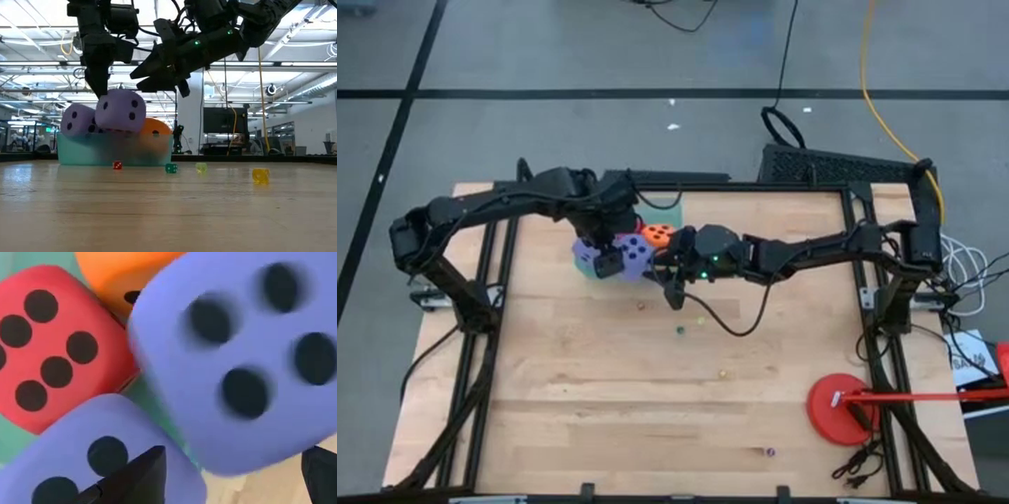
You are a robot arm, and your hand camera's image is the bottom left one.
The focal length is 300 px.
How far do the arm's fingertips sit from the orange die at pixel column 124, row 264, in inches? 4.1 inches.
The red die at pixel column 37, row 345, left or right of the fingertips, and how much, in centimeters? 9.9 centimeters left.
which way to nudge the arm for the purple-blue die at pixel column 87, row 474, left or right Left.
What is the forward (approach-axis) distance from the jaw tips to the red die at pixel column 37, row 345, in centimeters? 5.7 centimeters.
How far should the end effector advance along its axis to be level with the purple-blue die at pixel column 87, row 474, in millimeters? 7 millimeters.
